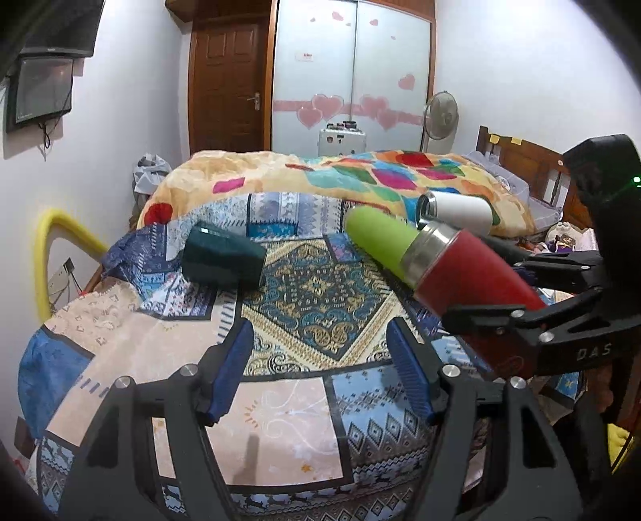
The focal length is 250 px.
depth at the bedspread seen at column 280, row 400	16.2 cm
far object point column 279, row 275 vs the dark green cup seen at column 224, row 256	Point column 279, row 275
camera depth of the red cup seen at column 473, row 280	12.4 cm
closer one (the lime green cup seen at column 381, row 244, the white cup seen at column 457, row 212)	The lime green cup
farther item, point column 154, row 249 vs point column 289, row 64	Point column 289, row 64
